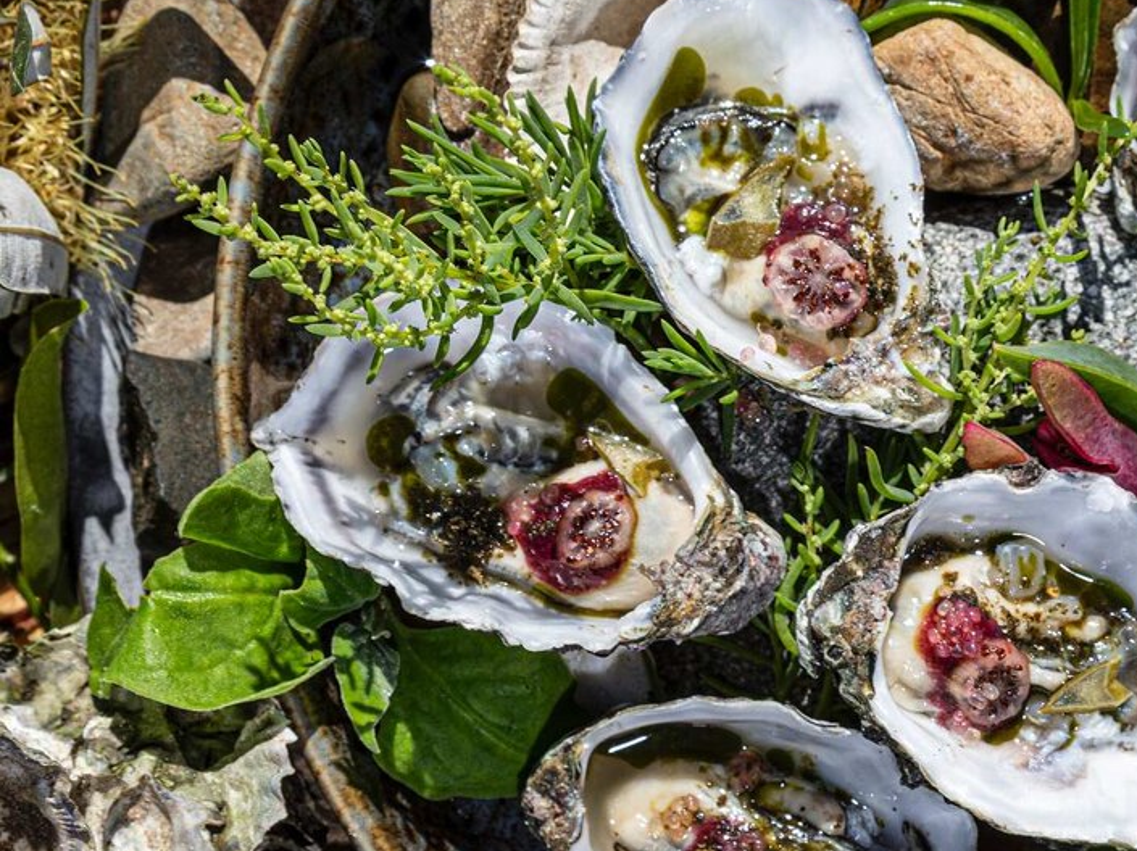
How wide must the gripper open to fit around the barnacle-encrusted shell at (505, 608), in inches? Format: JSON
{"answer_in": 2.1}
How wide do my fingers need to spread to hold the red fruit slice at (816, 282), in inches? Format: JSON
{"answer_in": 0.7}
If you measured the barnacle-encrusted shell at (505, 608) with a tape, what would you get along its longest side, in inches? Format: JSON
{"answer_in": 3.5}
